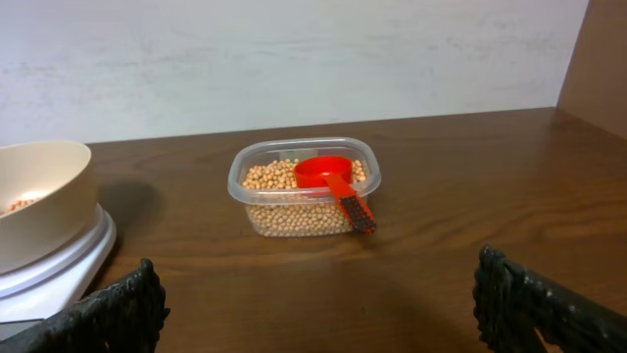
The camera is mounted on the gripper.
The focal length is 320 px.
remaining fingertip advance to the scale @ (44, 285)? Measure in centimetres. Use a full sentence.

The axial distance from the jaws to the scale is 14.3 centimetres.

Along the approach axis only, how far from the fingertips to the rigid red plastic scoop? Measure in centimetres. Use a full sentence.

Only counting the approach direction, the rigid red plastic scoop is forward of the fingertip plane by 26.9 centimetres.

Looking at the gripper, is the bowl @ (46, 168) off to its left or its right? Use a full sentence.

For alignment with the bowl @ (46, 168), the direction of travel is left.

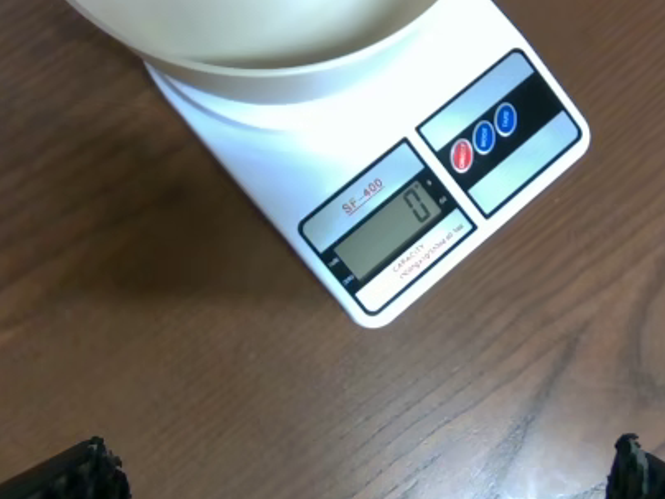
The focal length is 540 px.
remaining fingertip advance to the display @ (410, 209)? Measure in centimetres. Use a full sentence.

The axial distance from the jaws to the display @ (410, 209) is 17.3 centimetres.

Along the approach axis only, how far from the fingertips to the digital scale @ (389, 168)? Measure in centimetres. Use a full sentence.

Only counting the approach direction, the digital scale is forward of the fingertip plane by 18.0 centimetres.

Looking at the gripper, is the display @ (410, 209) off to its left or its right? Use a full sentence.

For alignment with the display @ (410, 209), the direction of travel is right.

